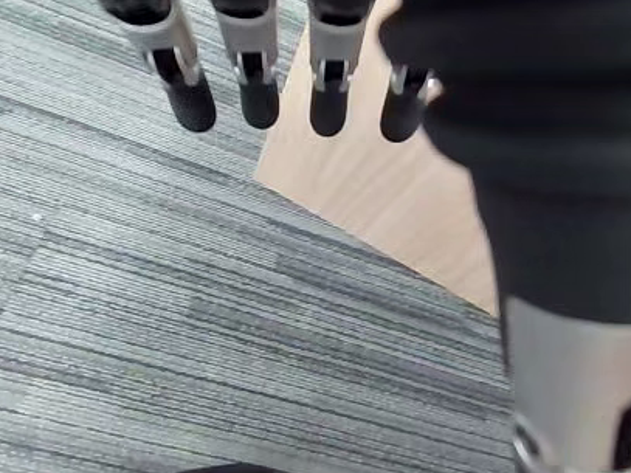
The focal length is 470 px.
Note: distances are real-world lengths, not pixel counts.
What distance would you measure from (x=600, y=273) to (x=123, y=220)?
49.3 centimetres

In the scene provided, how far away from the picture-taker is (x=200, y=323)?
18.28 inches

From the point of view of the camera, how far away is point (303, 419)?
1.494 ft

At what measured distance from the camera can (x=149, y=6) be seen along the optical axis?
10.3 cm

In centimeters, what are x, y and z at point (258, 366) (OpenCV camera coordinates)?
(-5.7, 12.8, 46.4)

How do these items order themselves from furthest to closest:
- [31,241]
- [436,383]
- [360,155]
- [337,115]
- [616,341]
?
[436,383] → [31,241] → [360,155] → [337,115] → [616,341]

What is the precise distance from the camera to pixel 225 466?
1.376ft

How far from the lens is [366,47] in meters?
0.299

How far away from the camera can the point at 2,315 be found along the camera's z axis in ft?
1.377

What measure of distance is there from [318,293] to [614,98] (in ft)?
1.570

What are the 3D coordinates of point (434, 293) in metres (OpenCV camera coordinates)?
(0.142, 0.068, 0.554)

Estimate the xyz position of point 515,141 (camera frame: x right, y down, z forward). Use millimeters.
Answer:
(20, -9, 45)

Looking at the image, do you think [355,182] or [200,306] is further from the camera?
[200,306]

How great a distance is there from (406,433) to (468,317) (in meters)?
0.157

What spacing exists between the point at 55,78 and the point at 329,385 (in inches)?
17.82

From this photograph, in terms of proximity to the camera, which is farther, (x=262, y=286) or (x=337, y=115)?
(x=262, y=286)

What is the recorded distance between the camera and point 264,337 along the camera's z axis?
1.563ft

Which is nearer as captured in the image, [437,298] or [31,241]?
[31,241]

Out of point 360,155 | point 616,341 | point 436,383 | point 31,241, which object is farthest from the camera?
point 436,383

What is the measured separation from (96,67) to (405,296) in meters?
0.448

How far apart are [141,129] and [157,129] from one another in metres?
0.016

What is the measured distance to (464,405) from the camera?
0.509 m

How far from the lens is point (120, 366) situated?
429 millimetres
